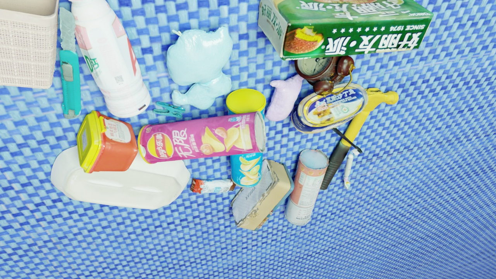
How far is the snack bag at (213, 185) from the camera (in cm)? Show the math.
Edges: (190, 185), (235, 186)
Physical size parallel to the image plane ≈ 10.0 cm
Size in the image = √((235 − 190)² + (186 − 185)²) = 45 px
Focal length ≈ 360 px
Depth = focal length × physical size ÷ size in the image = 360 × 10.0 ÷ 45 = 80.0 cm
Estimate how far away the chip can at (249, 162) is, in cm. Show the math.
Edges: (245, 88), (245, 187)
Physical size parallel to the image plane ≈ 19.6 cm
Size in the image = 187 − 88 = 99 px
Depth = focal length × physical size ÷ size in the image = 360 × 19.6 ÷ 99 = 71.3 cm
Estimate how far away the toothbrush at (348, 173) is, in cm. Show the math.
Edges: (350, 153), (346, 189)
Physical size parallel to the image plane ≈ 9.0 cm
Size in the image = √((350 − 346)² + (189 − 153)²) = 36 px
Depth = focal length × physical size ÷ size in the image = 360 × 9.0 ÷ 36 = 90.0 cm
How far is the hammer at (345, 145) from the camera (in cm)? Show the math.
Edges: (397, 93), (320, 188)
Physical size parallel to the image plane ≈ 28.6 cm
Size in the image = √((397 − 320)² + (188 − 93)²) = 122 px
Depth = focal length × physical size ÷ size in the image = 360 × 28.6 ÷ 122 = 84.4 cm
